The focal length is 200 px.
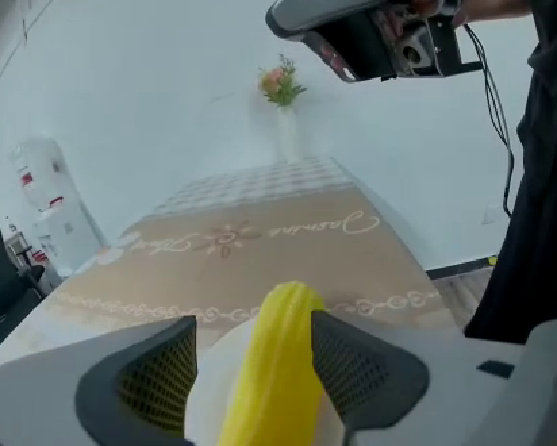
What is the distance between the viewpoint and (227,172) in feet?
2.76

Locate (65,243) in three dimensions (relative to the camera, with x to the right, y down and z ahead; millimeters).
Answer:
(-1284, 135, 849)

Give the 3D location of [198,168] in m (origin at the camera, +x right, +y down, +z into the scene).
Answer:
(-0.353, -0.246, 0.841)

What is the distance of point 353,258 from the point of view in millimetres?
245

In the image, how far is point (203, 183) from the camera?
2.527ft

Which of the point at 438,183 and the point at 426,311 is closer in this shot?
the point at 426,311

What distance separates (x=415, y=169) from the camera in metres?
0.76

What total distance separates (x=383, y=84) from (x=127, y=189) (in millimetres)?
1278

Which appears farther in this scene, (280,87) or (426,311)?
(280,87)

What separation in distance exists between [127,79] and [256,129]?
65.7 centimetres

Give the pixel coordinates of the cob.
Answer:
[275, 418]

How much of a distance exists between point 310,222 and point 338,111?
56.7 centimetres

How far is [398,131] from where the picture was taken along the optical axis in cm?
70.3

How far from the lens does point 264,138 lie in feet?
2.51

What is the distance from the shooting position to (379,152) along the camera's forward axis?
0.75 m

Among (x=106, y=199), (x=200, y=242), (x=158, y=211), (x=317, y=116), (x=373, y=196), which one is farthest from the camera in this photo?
(x=106, y=199)

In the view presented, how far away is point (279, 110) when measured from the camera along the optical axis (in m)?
0.66

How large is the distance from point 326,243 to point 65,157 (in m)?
1.55
